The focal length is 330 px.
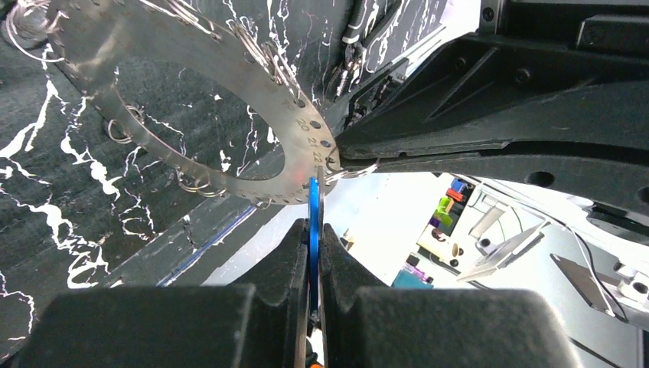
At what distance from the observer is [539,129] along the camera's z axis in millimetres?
116

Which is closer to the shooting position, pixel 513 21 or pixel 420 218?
pixel 513 21

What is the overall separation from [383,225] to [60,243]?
2856mm

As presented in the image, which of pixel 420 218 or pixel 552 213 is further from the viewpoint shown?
pixel 420 218

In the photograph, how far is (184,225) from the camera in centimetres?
30.1

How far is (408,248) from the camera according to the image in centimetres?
288.5

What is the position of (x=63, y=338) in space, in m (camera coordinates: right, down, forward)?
(-0.024, 0.014, 0.030)

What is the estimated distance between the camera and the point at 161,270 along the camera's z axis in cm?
30.5

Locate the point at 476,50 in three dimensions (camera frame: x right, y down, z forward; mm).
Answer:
(71, -61, 147)

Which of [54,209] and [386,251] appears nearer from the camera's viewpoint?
[54,209]

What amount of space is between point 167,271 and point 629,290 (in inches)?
37.35

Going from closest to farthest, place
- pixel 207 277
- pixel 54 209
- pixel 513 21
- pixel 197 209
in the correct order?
pixel 513 21
pixel 54 209
pixel 197 209
pixel 207 277

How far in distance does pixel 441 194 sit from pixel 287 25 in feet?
10.398

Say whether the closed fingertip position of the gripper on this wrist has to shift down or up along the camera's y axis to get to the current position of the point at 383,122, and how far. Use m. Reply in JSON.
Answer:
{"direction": "up", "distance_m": 0.046}

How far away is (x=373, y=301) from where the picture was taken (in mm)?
33

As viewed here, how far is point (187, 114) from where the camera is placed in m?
0.236

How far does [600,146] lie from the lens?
0.115m

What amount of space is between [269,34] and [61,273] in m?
0.227

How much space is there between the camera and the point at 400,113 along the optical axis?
0.472 ft

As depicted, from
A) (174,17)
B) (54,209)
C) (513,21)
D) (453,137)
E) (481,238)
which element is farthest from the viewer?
(481,238)

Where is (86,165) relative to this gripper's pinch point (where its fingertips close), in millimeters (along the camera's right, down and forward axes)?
(-133, -30, 42)

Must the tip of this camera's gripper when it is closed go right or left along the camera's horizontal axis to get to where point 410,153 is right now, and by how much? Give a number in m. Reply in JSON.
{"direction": "right", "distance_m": 0.040}

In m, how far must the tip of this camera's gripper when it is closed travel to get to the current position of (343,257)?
0.052

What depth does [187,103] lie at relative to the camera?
23.2 cm

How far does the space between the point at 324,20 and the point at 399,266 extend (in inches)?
105.50

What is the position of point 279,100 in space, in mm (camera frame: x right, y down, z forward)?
(-14, -32, 121)

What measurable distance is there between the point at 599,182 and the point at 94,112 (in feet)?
0.775
